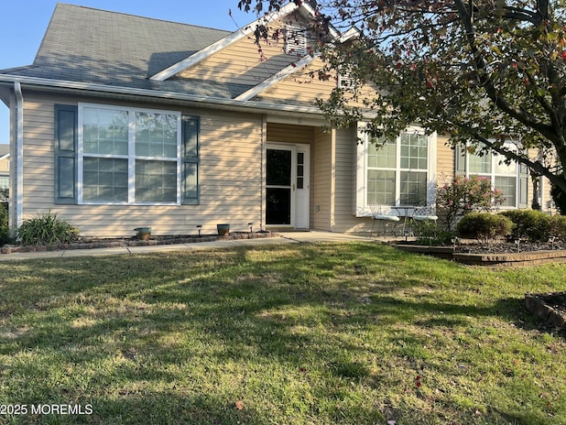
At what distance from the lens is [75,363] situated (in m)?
3.15

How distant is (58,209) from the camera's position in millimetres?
8024

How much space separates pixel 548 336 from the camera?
4.30 metres

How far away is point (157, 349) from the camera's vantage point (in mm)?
3446

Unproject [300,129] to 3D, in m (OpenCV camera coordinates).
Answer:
(0.48, -2.23, 10.98)

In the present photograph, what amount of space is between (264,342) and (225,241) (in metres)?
4.63

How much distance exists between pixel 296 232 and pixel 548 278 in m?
5.34

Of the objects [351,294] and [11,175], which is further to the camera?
[11,175]

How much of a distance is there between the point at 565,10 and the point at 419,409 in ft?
19.1

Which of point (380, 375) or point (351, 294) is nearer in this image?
point (380, 375)

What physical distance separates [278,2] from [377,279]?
3738 millimetres

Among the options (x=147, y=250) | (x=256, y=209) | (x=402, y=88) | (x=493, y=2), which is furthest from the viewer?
(x=256, y=209)

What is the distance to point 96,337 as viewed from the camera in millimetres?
3611

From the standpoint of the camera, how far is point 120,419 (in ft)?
8.33

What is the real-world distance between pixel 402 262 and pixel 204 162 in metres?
4.85

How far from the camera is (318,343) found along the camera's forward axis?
3.75 m

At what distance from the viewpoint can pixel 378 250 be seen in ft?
24.1

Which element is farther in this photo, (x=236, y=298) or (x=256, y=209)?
(x=256, y=209)

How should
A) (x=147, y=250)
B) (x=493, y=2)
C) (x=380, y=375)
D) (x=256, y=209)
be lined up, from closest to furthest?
1. (x=380, y=375)
2. (x=493, y=2)
3. (x=147, y=250)
4. (x=256, y=209)

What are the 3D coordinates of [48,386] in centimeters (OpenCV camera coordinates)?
(-161, 120, 283)

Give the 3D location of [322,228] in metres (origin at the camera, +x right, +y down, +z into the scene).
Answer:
(1.02, 0.41, 10.44)

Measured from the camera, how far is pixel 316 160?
10889mm

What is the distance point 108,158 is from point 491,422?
7822mm
